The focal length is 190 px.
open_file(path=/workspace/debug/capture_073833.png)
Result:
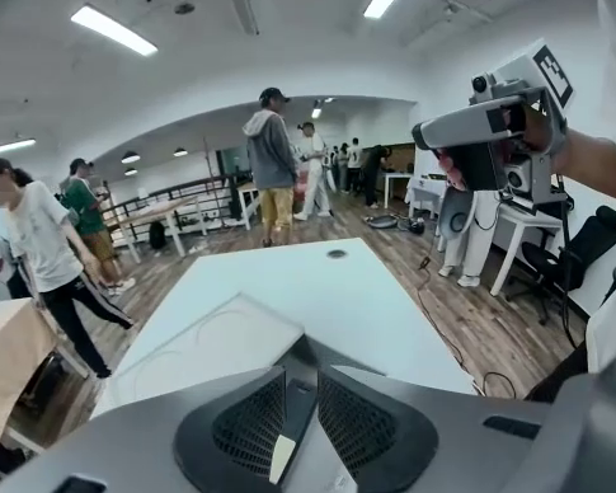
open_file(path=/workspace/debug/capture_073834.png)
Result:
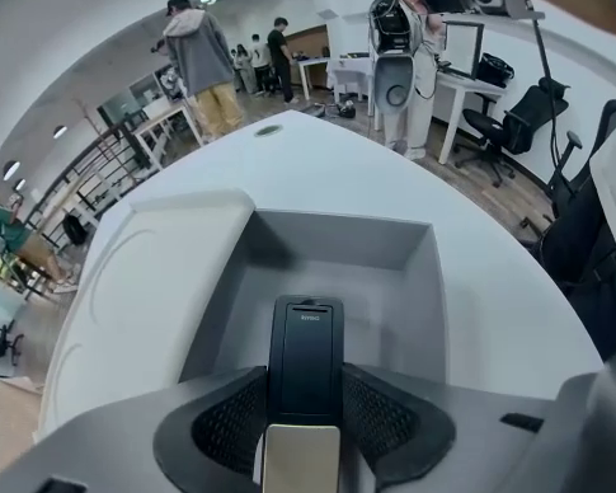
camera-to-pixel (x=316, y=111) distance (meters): 2.43
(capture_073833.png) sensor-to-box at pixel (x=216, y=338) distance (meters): 0.23
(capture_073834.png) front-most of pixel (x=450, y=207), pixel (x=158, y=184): pixel (x=450, y=207)
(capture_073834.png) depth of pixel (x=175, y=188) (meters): 0.34
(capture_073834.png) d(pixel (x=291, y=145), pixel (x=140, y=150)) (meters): 3.49
